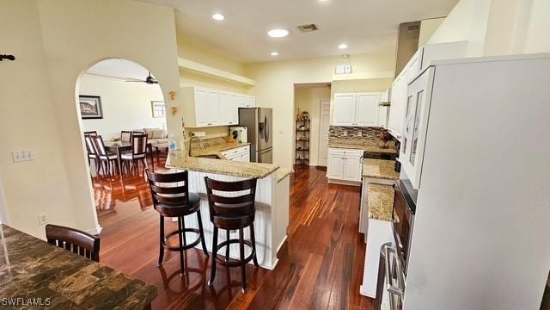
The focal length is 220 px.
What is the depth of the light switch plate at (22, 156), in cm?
232.9
